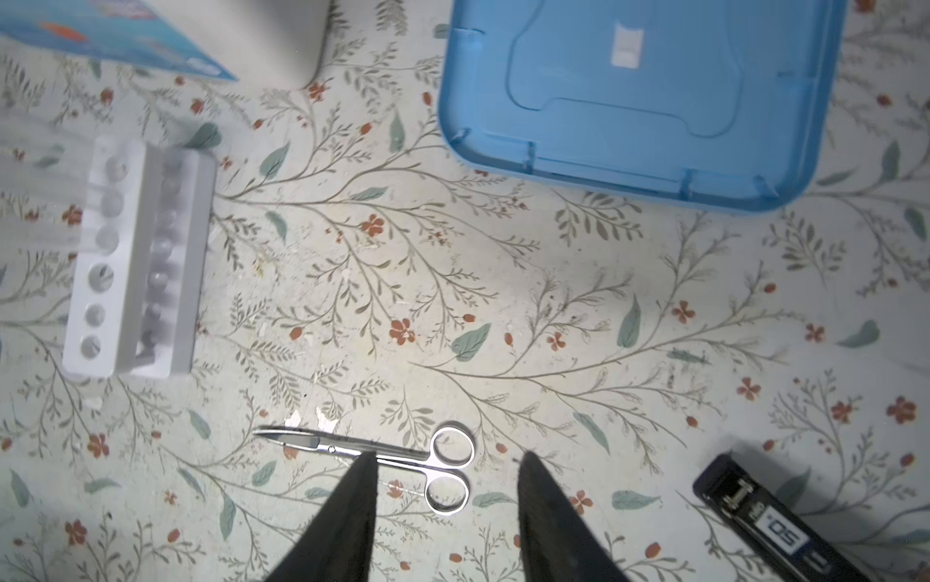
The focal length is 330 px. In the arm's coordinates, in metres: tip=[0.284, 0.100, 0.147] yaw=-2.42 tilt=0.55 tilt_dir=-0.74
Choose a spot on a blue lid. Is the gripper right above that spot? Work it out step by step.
Blue lid: at (666, 100)
Where the gripper would land: (458, 375)
Offset right in the image ≈ 0.145 m
Offset up in the image ≈ 0.176 m
Image right, in the arm's axes = (cos(yaw), sin(yaw)) = (cos(-2.42), sin(-2.42)) = (-0.751, -0.661)
Image up, in the arm's axes = (-sin(yaw), cos(yaw)) = (0.661, -0.751)
Move = offset right * image right + offset up * image up = 0.145 * (-0.751, -0.661) + 0.176 * (0.661, -0.751) = (0.007, -0.228) m
New position = tip + move = (0.284, 0.100) + (0.007, -0.228) = (0.291, -0.128) m
Distance to move = sqrt(0.007^2 + (-0.228)^2) = 0.228 m
Lined up (within 0.02 m)? 0.228 >= 0.02, so no
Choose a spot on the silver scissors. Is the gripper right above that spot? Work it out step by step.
Silver scissors: at (424, 461)
Where the gripper would land: (458, 375)
Offset right in the image ≈ -0.025 m
Offset up in the image ≈ -0.057 m
Image right, in the arm's axes = (cos(yaw), sin(yaw)) = (cos(-2.42), sin(-2.42)) = (-0.751, -0.661)
Image up, in the arm's axes = (-sin(yaw), cos(yaw)) = (0.661, -0.751)
Move = offset right * image right + offset up * image up = -0.025 * (-0.751, -0.661) + (-0.057) * (0.661, -0.751) = (-0.019, 0.059) m
New position = tip + move = (0.284, 0.100) + (-0.019, 0.059) = (0.265, 0.159) m
Distance to move = sqrt((-0.019)^2 + 0.059^2) = 0.062 m
Lined up (within 0.02 m)? 0.062 >= 0.02, so no
